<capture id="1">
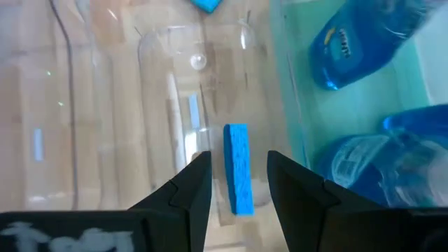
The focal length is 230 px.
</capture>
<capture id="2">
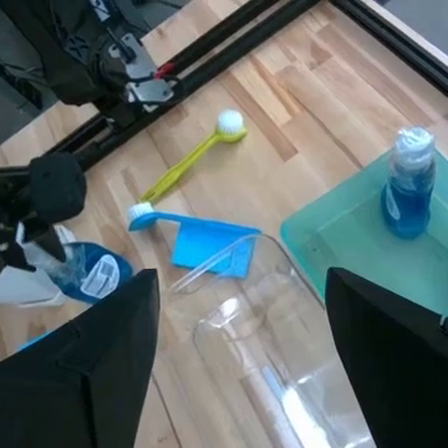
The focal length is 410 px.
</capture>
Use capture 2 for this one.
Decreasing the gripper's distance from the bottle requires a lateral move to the right.
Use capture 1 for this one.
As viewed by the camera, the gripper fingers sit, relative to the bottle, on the left.
